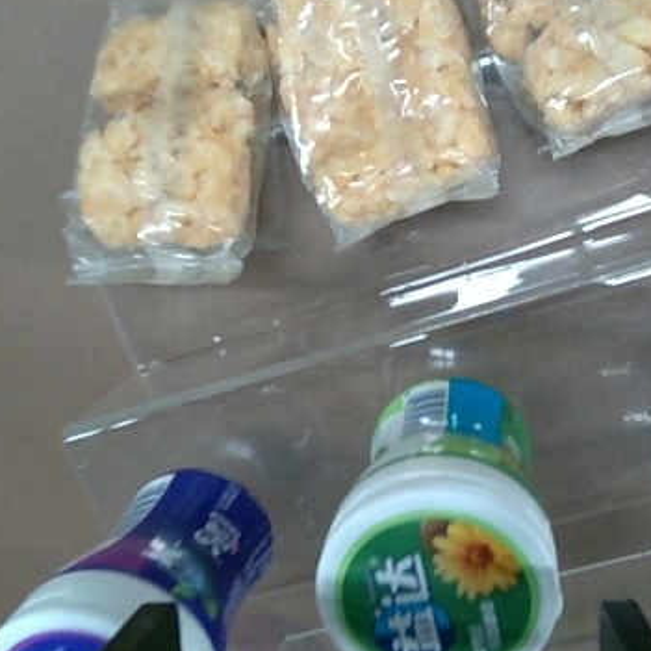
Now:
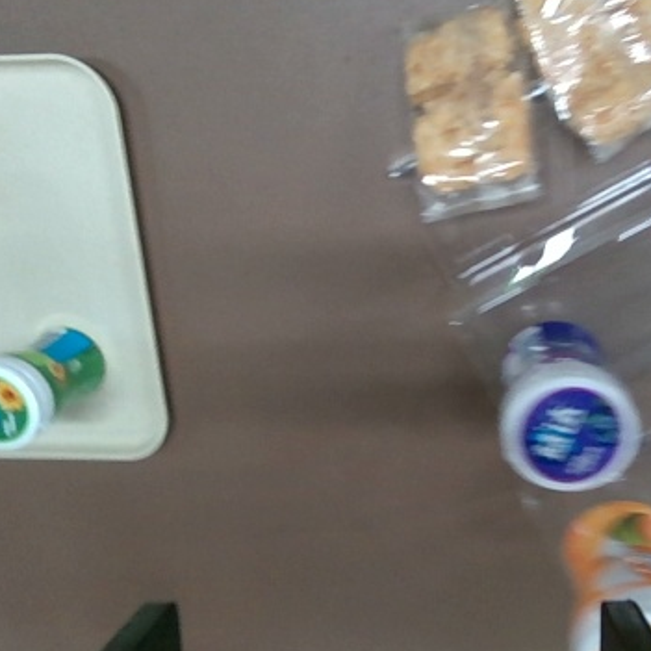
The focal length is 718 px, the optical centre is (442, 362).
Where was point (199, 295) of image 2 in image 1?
out of view
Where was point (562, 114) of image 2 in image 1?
[303, 168]
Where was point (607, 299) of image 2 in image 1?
[362, 431]
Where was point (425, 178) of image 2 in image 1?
[80, 220]
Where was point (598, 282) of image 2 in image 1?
[352, 406]
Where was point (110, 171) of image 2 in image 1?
out of view
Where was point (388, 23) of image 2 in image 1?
out of view
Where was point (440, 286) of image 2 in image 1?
[140, 368]
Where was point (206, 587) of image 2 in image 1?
out of view
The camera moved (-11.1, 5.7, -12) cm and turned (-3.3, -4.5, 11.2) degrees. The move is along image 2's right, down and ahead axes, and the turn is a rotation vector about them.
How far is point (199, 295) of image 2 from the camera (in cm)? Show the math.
In image 1: out of view, so can't triangulate
Depth by eye ≈ 47.4 cm
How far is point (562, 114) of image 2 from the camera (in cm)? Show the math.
In image 1: (303, 168)
Lens distortion: small
Without the rotation = (303, 168) rotated by (3.3, 4.5, -11.2) degrees = (320, 152)
Disparity in x = 320 - 562 = -242 px
Pixels from centre = 320 - 442 = -122 px
Depth = (focal length * move right - pixels from centre * move ahead) / disparity = (718 * (-11.1) - (-122) * (-12)) / (-242) = (-7969.8 - 1464) / (-242) = -9433.8 / (-242) = 39.0 cm
